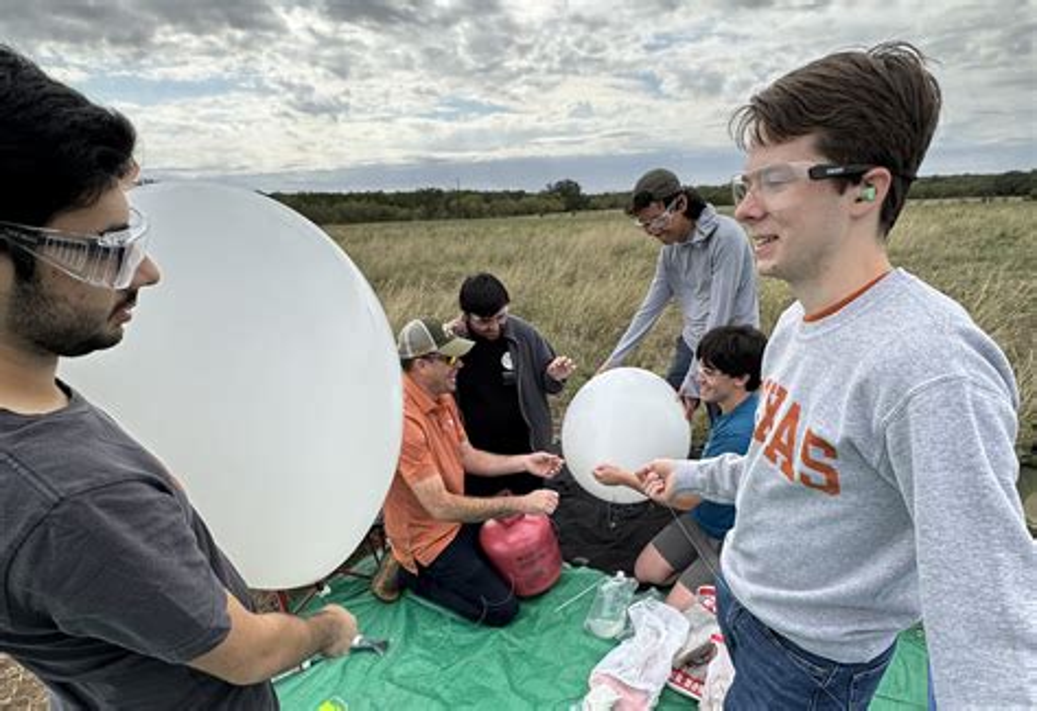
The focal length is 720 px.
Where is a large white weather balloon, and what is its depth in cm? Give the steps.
Position in the image: (257, 381)
Edges: (187, 184), (327, 574)
Apparent size = √((327 − 187)² + (574 − 184)²) = 414 px
True size ≈ 106.1 cm
Depth = focal length × true size / apparent size = 720 × 106.1 / 414 = 184.5 cm
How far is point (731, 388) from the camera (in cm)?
284.0
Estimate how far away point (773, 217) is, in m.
1.38
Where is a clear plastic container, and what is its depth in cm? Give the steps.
Position in the image: (611, 607)
Edges: (598, 635), (622, 572)
Apparent size = √((622 − 598)² + (635 − 572)²) = 67 px
True size ≈ 28.3 cm
Depth = focal length × true size / apparent size = 720 × 28.3 / 67 = 304.1 cm
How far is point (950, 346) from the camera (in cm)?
118.6
